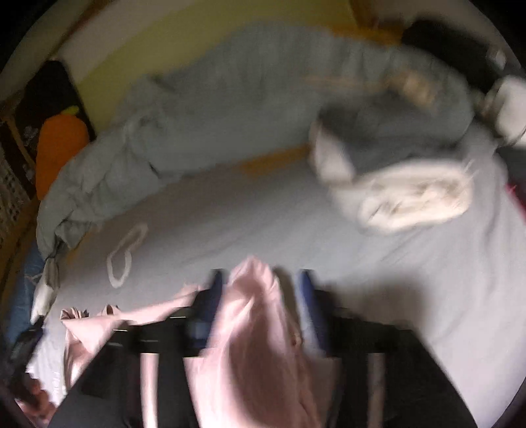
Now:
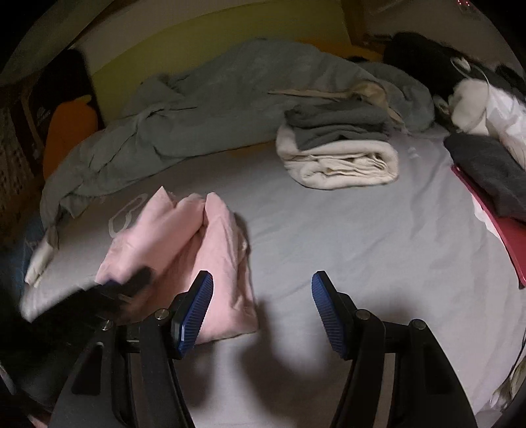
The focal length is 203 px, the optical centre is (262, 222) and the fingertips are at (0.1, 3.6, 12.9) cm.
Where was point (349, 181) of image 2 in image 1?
[417, 221]
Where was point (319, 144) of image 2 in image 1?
[383, 165]
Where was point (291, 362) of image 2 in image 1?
out of view
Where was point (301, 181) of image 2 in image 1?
[359, 223]
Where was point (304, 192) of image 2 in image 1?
[362, 239]
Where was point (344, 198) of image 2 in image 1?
[413, 248]
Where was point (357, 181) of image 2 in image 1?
[425, 219]
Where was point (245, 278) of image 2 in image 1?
[305, 388]
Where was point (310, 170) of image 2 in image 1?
[372, 206]
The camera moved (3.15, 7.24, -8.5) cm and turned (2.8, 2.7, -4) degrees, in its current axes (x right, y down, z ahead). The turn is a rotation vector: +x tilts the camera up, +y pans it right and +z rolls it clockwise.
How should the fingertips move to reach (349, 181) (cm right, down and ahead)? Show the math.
In image 1: (417, 221)
Lens distortion: too large to triangulate
Estimated depth ≈ 25.2 cm
Right of the camera ≈ 11.8 cm
Down from the camera ≈ -5.5 cm
From the fingertips = (right, down, depth) − fingertips = (11.8, -5.5, 25.2) − (0.1, 3.6, 12.9) = (11.7, -9.1, 12.3) cm
Would the fingertips close on that exact spot? no
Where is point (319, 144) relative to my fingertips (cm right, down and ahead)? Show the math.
In image 1: (383, 165)
Lens distortion: too large to triangulate
Estimated depth ≈ 25.8 cm
Right of the camera ≈ 7.9 cm
Down from the camera ≈ -10.8 cm
From the fingertips = (right, down, depth) − fingertips = (7.9, -10.8, 25.8) − (0.1, 3.6, 12.9) = (7.8, -14.4, 12.9) cm
Would the fingertips close on that exact spot? no
